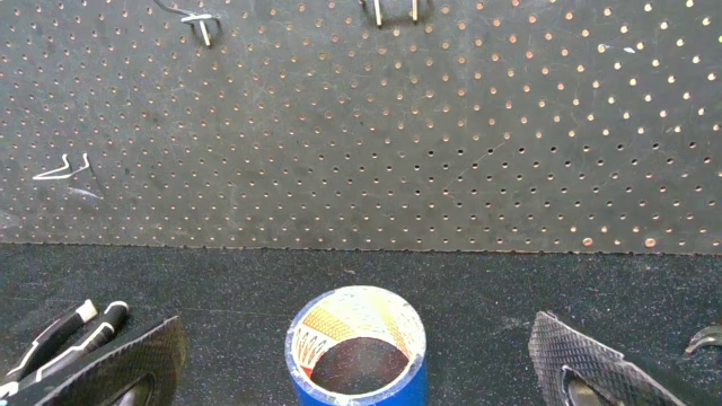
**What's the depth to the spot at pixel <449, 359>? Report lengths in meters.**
0.265 m

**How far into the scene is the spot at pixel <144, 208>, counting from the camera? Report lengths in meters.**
0.421 m

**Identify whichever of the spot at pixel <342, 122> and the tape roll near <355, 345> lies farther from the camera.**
the spot at pixel <342, 122>

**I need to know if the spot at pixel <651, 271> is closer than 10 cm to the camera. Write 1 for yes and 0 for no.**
0

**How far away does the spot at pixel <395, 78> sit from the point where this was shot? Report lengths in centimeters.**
30.6 cm

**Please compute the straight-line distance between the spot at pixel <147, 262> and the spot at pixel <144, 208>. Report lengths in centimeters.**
6.2 cm

